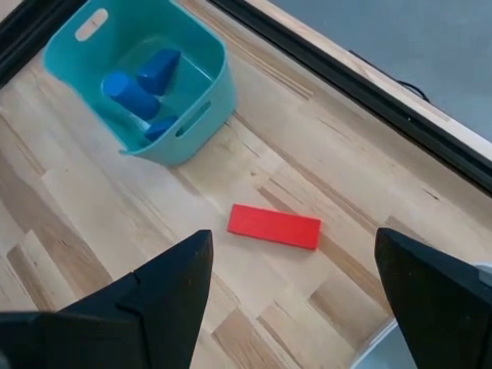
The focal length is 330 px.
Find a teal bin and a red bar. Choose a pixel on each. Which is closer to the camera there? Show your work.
Teal bin: pixel (142, 83), depth ~ 40.4 cm
Red bar: pixel (276, 226), depth ~ 32.6 cm
Comparison: 32.6 < 40.4
Answer: red bar
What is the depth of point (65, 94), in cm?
45.5
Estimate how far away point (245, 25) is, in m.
0.418
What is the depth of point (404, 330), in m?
0.089
